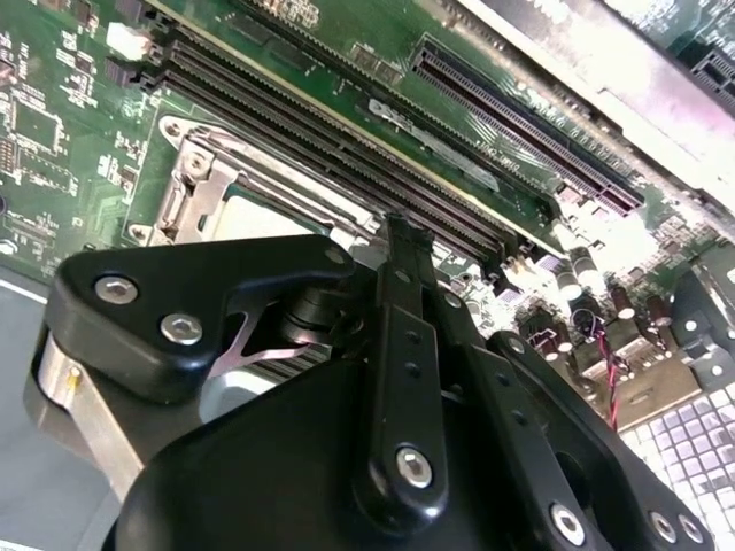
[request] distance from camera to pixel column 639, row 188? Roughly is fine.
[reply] 6 in.
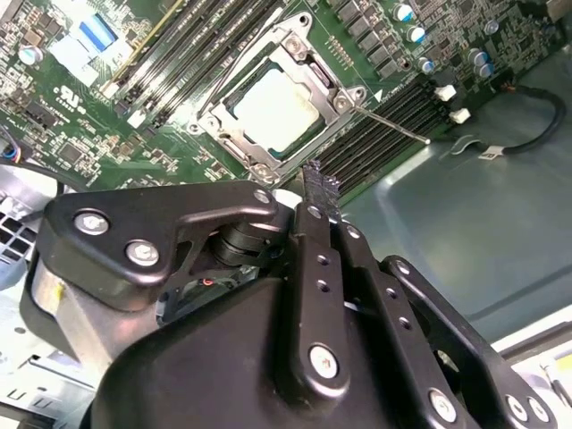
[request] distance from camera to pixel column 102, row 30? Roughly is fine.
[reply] 8 in.
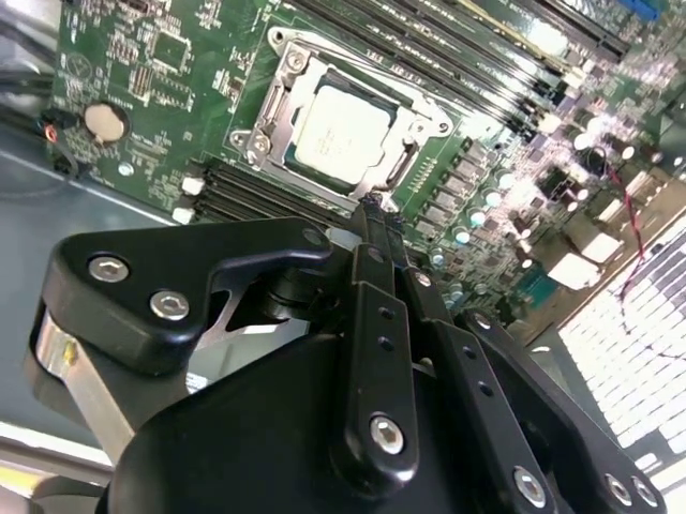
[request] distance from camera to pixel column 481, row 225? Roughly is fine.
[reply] 10 in.
